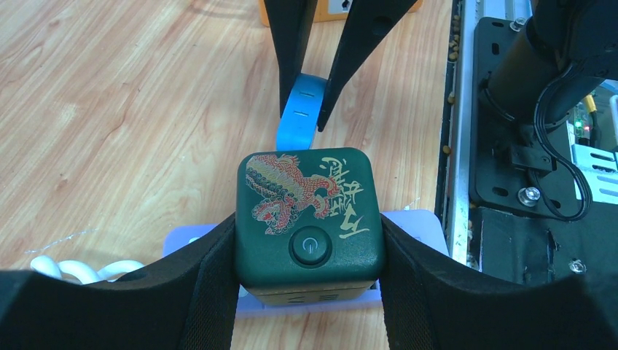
- From the wrist camera's view, if the gripper slides right, is it moving toward or away from the purple power strip located at <417, 222>? Answer in JSON.
- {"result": "toward"}
- To make the centring error on the purple power strip located at <417, 222> worse, should the camera be rotated left or right? Answer in JSON.
- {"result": "left"}
- Would an on-camera flash light the dark green cube plug located at <310, 240> more strongly than the purple power strip located at <417, 222>? Answer in JSON.
- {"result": "yes"}
- Does the purple power strip located at <417, 222> fall short of being as far from the camera as the dark green cube plug located at <310, 240>? Answer in JSON.
- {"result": "no"}
